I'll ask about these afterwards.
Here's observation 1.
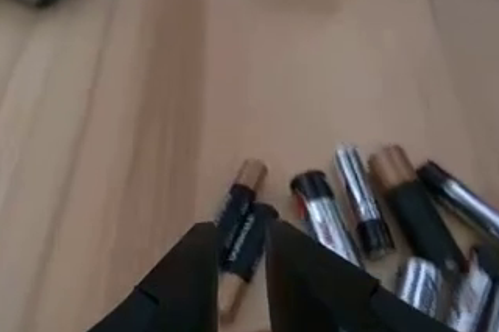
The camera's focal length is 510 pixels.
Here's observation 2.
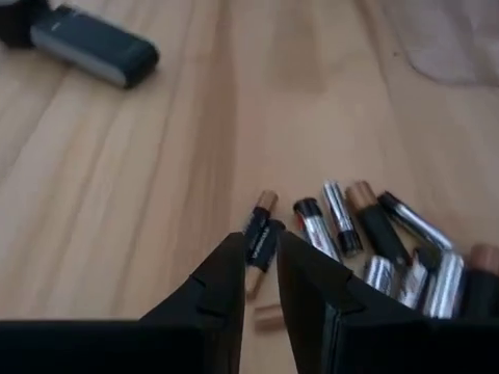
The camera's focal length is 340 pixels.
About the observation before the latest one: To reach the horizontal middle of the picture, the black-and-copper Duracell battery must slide left.
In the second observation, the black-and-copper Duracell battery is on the right.
